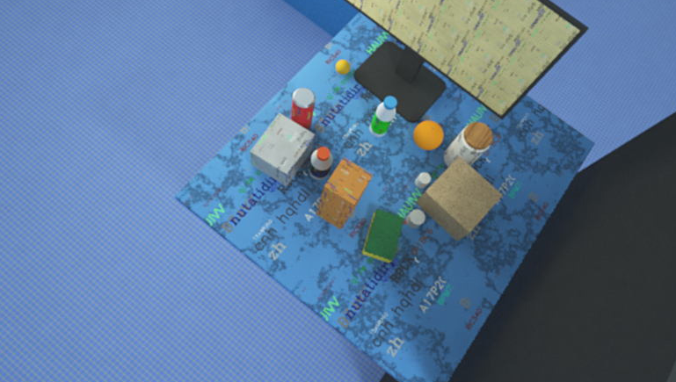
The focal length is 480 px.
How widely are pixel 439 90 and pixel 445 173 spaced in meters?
0.28

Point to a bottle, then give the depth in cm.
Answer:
(320, 163), 111.5 cm

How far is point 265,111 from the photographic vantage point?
1.24m

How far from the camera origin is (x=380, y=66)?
1318mm

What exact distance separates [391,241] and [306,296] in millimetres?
234

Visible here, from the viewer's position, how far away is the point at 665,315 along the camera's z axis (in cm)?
66.1

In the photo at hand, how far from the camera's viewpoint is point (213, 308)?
195.1cm

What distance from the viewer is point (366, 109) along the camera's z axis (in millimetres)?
1279

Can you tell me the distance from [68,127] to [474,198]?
182.0 centimetres

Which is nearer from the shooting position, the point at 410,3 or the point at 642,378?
the point at 642,378

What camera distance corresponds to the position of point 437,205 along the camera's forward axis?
3.716 ft

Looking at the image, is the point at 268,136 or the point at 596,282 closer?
the point at 596,282

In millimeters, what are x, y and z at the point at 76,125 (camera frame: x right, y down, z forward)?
(-1152, -290, 2131)

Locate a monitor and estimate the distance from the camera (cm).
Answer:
(457, 37), 105.4 cm

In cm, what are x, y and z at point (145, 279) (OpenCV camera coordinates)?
(-77.3, 35.7, 195.5)

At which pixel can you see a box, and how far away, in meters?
(459, 199), 1.134 meters

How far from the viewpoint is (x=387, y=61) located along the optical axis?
4.351 ft

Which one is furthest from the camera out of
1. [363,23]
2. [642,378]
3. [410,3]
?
[363,23]

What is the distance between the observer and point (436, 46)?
1.12m

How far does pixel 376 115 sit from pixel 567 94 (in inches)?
69.89
